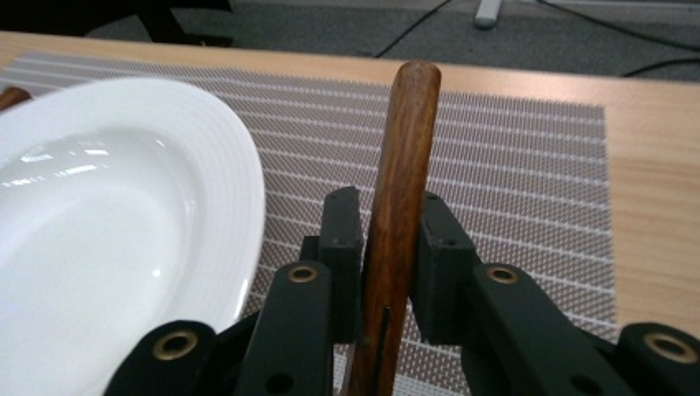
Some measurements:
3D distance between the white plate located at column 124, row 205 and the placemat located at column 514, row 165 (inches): 7.7
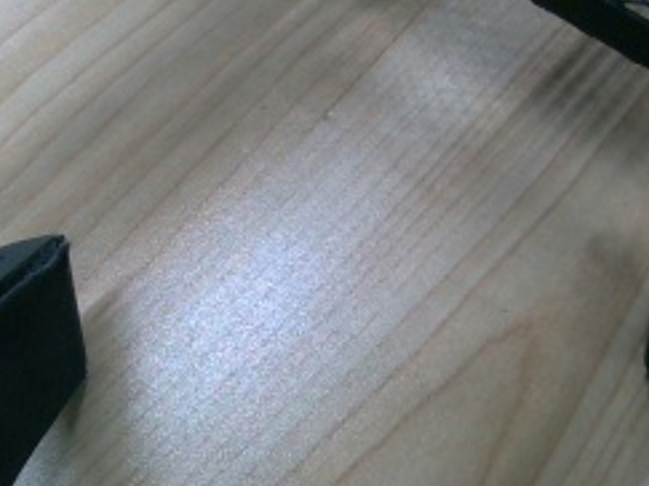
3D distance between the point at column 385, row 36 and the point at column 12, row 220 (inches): 3.7
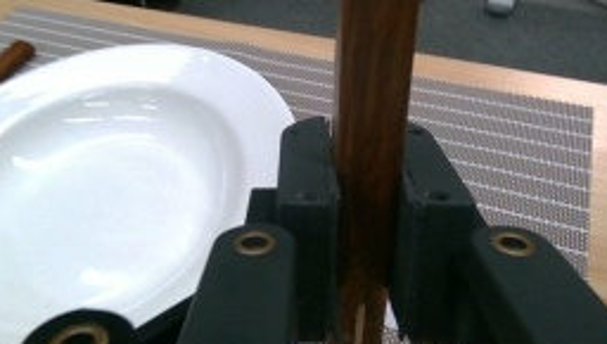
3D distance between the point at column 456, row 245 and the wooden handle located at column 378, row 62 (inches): 1.1
